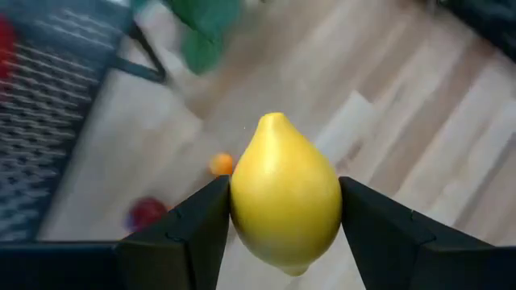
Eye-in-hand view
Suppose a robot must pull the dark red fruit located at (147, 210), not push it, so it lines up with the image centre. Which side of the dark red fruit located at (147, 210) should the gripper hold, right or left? right
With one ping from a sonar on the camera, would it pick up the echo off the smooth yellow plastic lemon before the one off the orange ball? yes
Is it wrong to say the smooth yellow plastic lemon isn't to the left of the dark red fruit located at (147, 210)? no
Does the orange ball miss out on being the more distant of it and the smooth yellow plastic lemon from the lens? no
